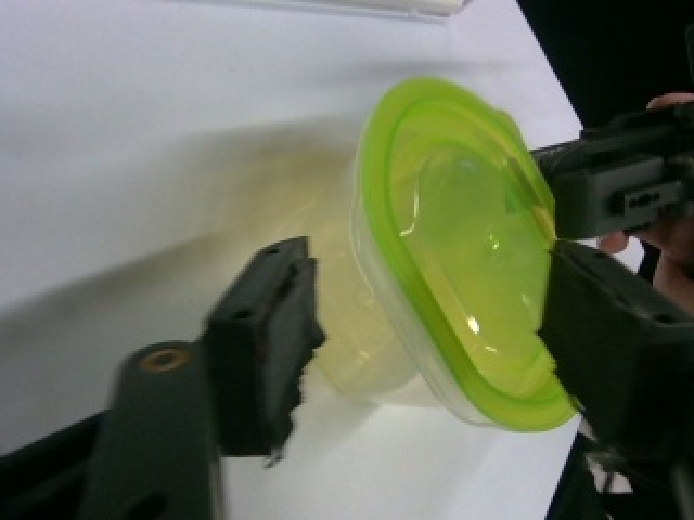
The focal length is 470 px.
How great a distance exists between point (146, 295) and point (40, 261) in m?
0.02

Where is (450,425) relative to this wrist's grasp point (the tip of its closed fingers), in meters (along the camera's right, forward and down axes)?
(0.022, 0.071, 0.058)

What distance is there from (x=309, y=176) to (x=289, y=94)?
0.04 meters

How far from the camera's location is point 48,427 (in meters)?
0.10

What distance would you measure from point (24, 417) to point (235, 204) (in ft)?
0.26

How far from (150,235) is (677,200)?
18.6 cm

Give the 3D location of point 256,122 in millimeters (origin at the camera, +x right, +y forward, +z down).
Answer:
(-32, 172, -50)

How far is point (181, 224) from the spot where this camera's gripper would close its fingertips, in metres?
0.07

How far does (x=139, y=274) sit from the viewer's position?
128 millimetres

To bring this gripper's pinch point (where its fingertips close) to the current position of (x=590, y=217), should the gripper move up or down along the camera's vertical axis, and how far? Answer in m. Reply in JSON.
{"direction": "up", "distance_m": 0.023}

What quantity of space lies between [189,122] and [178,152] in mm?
13

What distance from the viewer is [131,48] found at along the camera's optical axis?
15.0 cm

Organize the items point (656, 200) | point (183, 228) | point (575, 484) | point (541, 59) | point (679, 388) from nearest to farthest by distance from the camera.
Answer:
point (679, 388) < point (183, 228) < point (656, 200) < point (575, 484) < point (541, 59)

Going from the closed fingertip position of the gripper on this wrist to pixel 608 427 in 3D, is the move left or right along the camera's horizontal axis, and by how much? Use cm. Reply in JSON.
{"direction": "right", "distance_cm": 2.4}

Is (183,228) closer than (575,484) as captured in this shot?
Yes

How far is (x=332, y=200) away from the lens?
0.604ft

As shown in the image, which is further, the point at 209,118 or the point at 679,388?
the point at 209,118

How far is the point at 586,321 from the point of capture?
0.08 metres

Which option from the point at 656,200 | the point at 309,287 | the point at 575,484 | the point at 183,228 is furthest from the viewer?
the point at 575,484

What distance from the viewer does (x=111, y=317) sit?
0.392ft

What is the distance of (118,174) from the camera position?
0.13m

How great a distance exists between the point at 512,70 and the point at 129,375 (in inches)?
15.28

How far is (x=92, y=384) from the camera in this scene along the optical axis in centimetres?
11.2

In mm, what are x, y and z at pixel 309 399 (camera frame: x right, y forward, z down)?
(-11, 147, 43)

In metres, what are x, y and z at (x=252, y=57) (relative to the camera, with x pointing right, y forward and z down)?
(-0.035, 0.182, -0.077)

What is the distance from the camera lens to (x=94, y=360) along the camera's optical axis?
0.11 m
